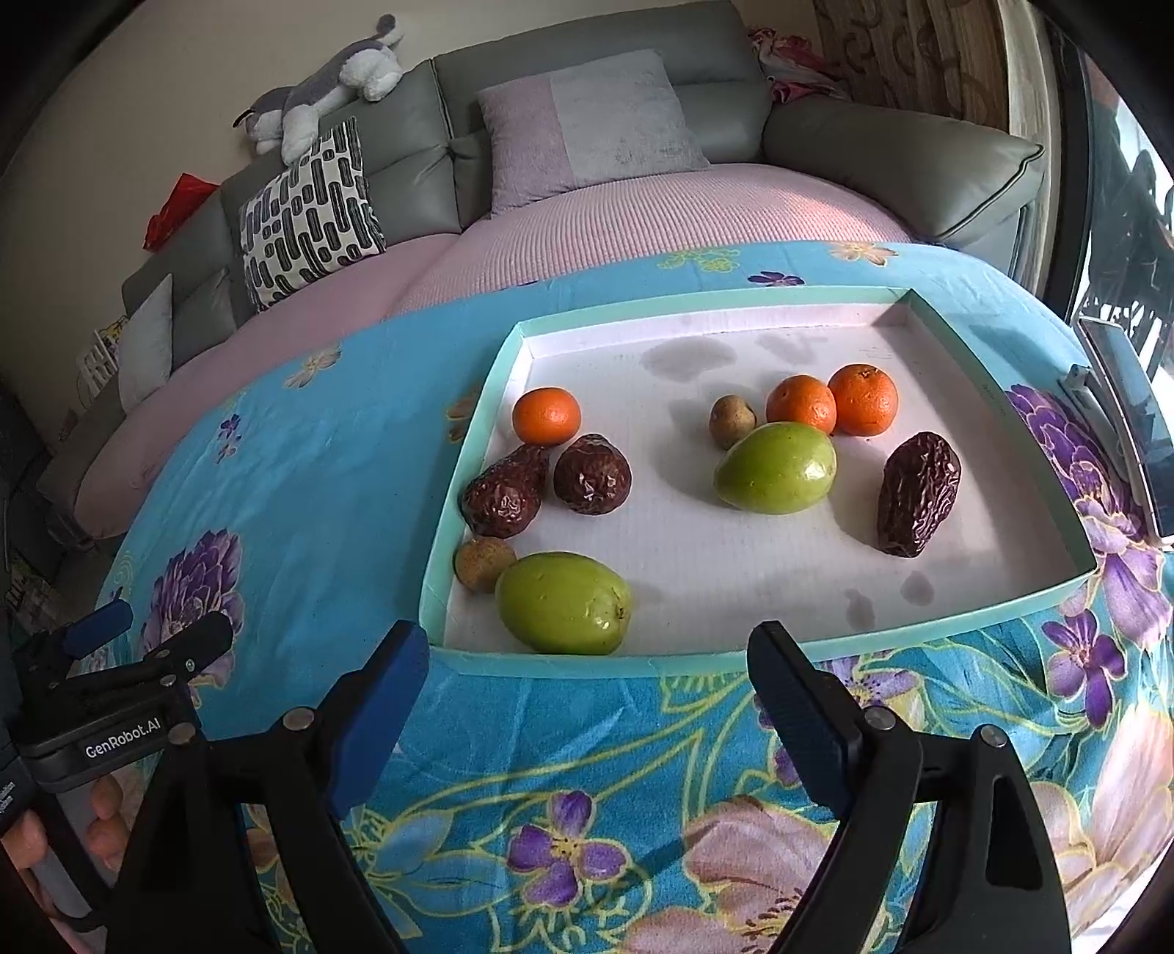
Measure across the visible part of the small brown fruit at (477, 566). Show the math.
Actual size ≈ 2.6 cm
Endpoints: (463, 586), (498, 539)
Size in the image = √((498 − 463)² + (586 − 539)²) = 59 px
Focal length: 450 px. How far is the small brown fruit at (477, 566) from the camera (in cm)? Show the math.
Distance from the camera = focal length × actual size ÷ size in the image = 450 × 2.6 ÷ 59 = 19.8 cm
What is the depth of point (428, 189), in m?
0.820
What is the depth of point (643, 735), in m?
0.145
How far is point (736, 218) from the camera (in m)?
0.444
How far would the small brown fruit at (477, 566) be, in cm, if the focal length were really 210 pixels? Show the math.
Distance from the camera = focal length × actual size ÷ size in the image = 210 × 2.6 ÷ 59 = 9.3 cm
